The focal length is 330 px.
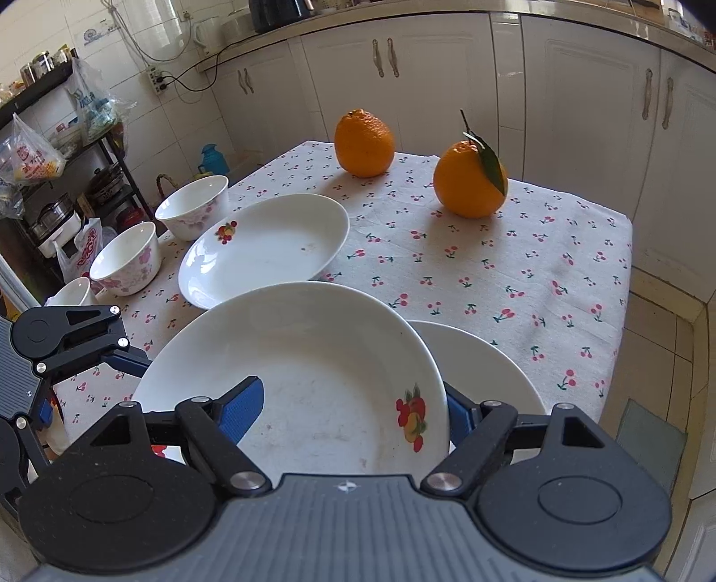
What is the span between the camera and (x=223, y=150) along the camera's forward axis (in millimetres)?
1782

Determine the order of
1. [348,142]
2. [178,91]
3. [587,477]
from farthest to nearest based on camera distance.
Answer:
[178,91] > [348,142] > [587,477]

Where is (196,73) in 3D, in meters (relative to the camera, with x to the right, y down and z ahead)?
(-0.841, -1.309, 1.385)

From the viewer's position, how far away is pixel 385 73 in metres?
0.910

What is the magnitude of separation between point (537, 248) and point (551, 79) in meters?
0.705

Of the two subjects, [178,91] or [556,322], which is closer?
[556,322]

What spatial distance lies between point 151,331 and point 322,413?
257 mm

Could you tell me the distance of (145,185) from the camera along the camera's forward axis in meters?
1.514

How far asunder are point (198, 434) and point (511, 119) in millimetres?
1029

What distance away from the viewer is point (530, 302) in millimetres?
239

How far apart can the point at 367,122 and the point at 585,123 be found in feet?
2.268

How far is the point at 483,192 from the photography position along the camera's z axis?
289 millimetres

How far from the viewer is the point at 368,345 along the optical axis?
0.156m

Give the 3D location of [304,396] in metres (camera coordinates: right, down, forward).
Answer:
(-0.021, 0.044, 0.162)

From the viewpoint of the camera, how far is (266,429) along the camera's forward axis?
6.13 inches

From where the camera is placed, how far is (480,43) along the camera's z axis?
0.640 meters

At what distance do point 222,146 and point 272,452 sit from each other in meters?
2.055

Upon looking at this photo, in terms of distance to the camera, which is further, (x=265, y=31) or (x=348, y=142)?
(x=265, y=31)

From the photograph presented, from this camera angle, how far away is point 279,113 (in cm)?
137.2

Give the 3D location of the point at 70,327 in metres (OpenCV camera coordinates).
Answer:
(-0.180, 0.013, 0.163)

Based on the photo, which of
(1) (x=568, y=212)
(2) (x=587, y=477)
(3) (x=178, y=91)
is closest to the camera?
(2) (x=587, y=477)

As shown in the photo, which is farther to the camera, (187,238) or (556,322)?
(187,238)

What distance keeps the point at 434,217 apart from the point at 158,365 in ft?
0.974
